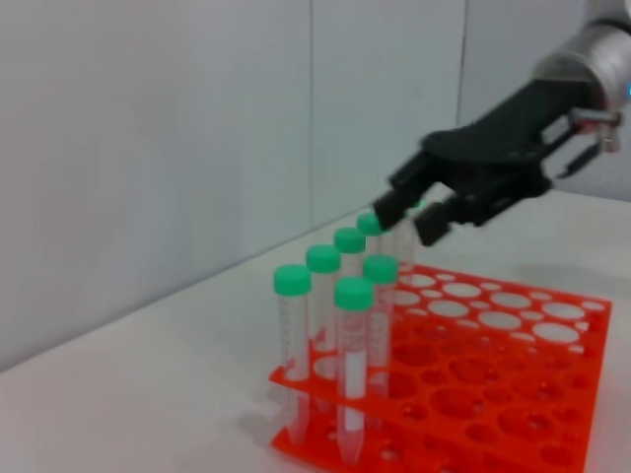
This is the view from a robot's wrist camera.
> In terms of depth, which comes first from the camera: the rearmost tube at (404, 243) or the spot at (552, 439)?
spot at (552, 439)
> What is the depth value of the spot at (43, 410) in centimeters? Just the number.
41.6
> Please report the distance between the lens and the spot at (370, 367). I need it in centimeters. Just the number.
36.8
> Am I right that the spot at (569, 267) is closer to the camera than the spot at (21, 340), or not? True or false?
false
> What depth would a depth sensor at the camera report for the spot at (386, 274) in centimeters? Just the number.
35.4
